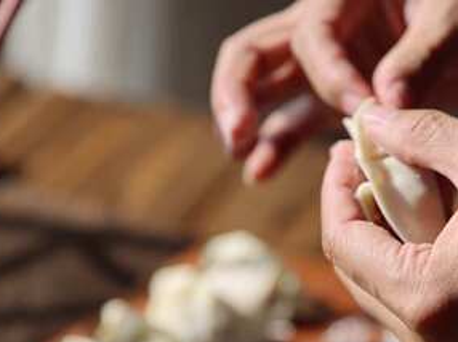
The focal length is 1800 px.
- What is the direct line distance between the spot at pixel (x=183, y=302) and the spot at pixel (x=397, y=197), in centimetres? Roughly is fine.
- 21cm
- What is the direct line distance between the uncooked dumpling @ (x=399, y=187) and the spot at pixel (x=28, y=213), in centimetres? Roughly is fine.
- 35cm
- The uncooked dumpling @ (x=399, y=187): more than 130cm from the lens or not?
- No
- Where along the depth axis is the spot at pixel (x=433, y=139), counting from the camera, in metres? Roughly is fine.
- 0.59m
